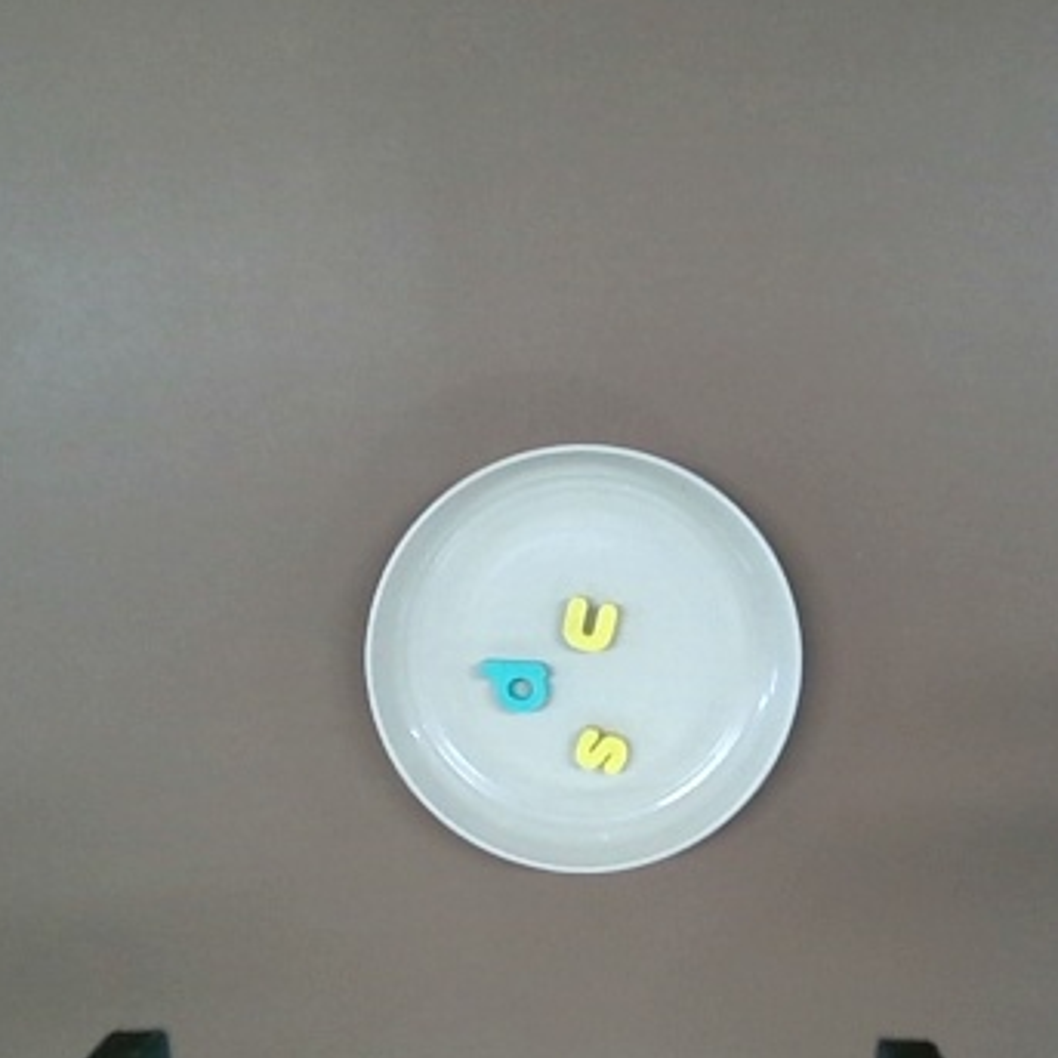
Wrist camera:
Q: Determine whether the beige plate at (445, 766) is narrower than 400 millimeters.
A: Yes
